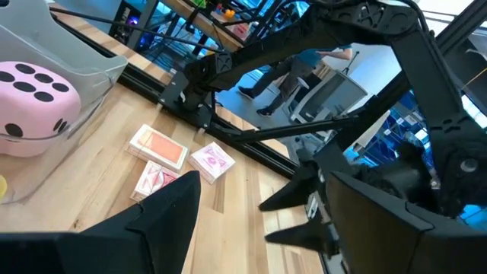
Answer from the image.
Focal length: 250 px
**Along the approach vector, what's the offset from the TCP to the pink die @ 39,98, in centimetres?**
16.1 cm

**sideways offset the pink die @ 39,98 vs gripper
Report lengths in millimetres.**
229 mm to the left

